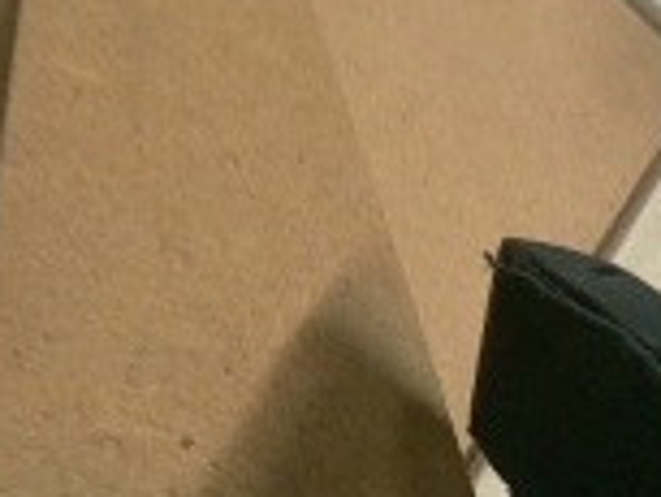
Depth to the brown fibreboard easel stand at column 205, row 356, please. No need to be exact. 9 cm from the camera.
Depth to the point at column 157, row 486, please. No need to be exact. 8 cm from the camera.
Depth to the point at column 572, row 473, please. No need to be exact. 9 cm from the camera.
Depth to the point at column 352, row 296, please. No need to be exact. 10 cm from the camera.
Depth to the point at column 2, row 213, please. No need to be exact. 9 cm from the camera.
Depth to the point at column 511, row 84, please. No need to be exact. 19 cm from the camera.
